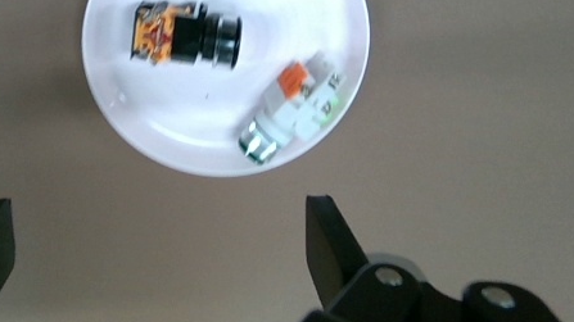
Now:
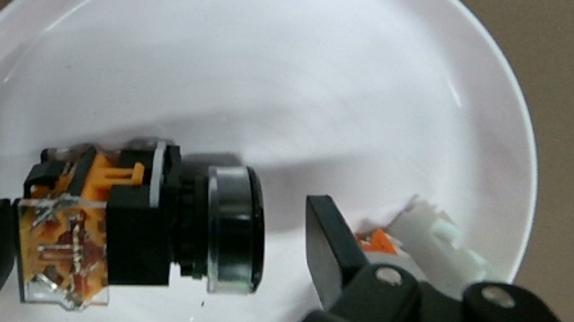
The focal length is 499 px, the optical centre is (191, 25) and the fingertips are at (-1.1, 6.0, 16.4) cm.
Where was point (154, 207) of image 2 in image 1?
[195, 18]
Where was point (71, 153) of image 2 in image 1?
[156, 2]
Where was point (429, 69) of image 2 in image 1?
out of view
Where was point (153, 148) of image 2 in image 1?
[194, 5]
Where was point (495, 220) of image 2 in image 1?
[353, 62]
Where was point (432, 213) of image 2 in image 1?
[325, 58]
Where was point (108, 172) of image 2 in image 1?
[175, 8]
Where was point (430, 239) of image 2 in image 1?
[321, 67]
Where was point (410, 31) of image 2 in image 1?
out of view
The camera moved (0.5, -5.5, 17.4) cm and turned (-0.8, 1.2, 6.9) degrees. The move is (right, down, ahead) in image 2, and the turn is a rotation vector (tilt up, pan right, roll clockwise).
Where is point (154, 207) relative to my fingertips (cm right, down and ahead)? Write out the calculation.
In image 1: (195, 18)
Lens distortion: small
Corrected for the turn = (195, 18) rotated by (0.8, -1.2, -6.9) degrees = (183, 11)
Parallax in y = 11 − 207 = -196 px
Pixels from centre = 11 − 25 = -14 px
Depth = (focal length × move down − pixels from centre × move ahead) / parallax = (499 × (-5.5) − (-14) × 17.4) / (-196) = (-2744.5 − (-243.6)) / (-196) = -2500.9 / (-196) = 12.8 cm
Right of the camera = (x − centre x) × depth / focal length = (154 − 191) × 12.8 / 499 = -0.9 cm
Down from the camera = (y − centre y) × depth / focal length = (207 − 25) × 12.8 / 499 = 4.7 cm
Offset = (right, down, depth) − fingertips = (-0.9, 4.7, 12.8) − (-1.1, 6.0, 16.4) = (0.2, -1.3, -3.6) cm
Between the fingers? maybe
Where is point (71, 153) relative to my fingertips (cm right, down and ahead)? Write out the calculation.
In image 1: (156, 2)
Lens distortion: small
Corrected for the turn = (156, 2) rotated by (0.8, -1.2, -6.9) degrees = (143, 0)
Parallax in y = 0 − 153 = -153 px
Pixels from centre = 0 − 25 = -25 px
Depth = (focal length × move down − pixels from centre × move ahead) / parallax = (499 × (-5.5) − (-25) × 17.4) / (-153) = (-2744.5 − (-435)) / (-153) = -2309.5 / (-153) = 15.1 cm
Right of the camera = (x − centre x) × depth / focal length = (71 − 191) × 15.1 / 499 = -3.6 cm
Down from the camera = (y − centre y) × depth / focal length = (153 − 25) × 15.1 / 499 = 3.9 cm
Offset = (right, down, depth) − fingertips = (-3.6, 3.9, 15.1) − (-1.1, 6.0, 16.4) = (-2.5, -2.1, -1.3) cm
Between the fingers? no
